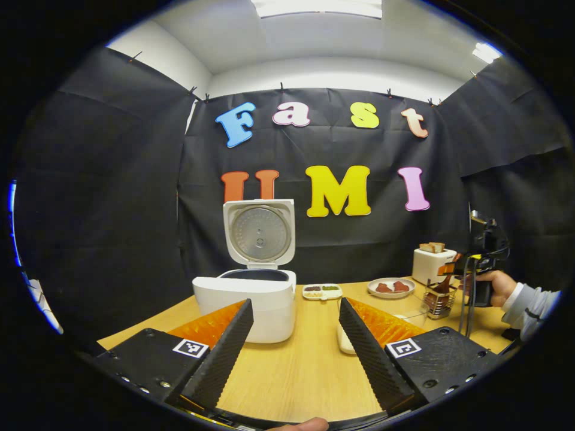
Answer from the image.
Which is closer: pixel x=418, y=272, the white dish at pixel x=344, y=341? Answer: The white dish at pixel x=344, y=341
Range to the white rice cooker at pixel x=271, y=315, in cm? No need to be exact. Answer: 32 centimeters
Find the depth of pixel x=209, y=337. [cm] No need to be exact. Answer: 8 centimeters
Ranking pixel x=221, y=166 and the holder at pixel x=437, y=298 by distance from the camera, which comes out farther? Answer: Pixel x=221, y=166
